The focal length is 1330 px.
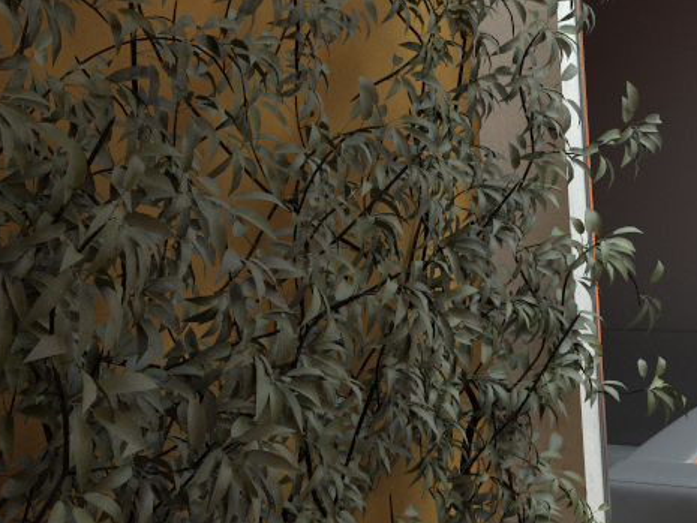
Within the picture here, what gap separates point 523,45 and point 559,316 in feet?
2.53

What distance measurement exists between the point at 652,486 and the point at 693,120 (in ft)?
9.79

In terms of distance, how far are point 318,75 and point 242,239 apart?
362mm

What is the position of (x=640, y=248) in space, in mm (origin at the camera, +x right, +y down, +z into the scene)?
(1485, -67, 6700)

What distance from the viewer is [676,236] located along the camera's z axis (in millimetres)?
6590

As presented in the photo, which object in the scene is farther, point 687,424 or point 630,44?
point 630,44

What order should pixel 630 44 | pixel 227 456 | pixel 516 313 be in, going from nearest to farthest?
pixel 227 456 < pixel 516 313 < pixel 630 44

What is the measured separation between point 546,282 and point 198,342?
1.41 metres

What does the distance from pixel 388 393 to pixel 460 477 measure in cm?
87

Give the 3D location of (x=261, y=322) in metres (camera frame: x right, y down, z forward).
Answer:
(-0.13, 0.09, 2.03)

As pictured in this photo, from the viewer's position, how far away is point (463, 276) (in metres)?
2.95

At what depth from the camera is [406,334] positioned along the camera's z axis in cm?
226

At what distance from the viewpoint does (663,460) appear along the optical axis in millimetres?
4150

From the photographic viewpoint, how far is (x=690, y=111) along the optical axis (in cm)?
646

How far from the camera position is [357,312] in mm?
2252

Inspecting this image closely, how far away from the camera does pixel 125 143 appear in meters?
2.40

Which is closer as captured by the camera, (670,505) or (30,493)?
(30,493)

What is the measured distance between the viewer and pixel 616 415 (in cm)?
691

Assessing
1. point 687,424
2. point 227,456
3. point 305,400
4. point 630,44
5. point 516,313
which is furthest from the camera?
point 630,44

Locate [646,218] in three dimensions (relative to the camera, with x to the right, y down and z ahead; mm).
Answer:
(1511, -218, 6663)

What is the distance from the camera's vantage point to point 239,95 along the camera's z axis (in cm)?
224

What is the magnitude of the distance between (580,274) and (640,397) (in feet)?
11.5

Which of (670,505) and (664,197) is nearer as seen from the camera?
(670,505)
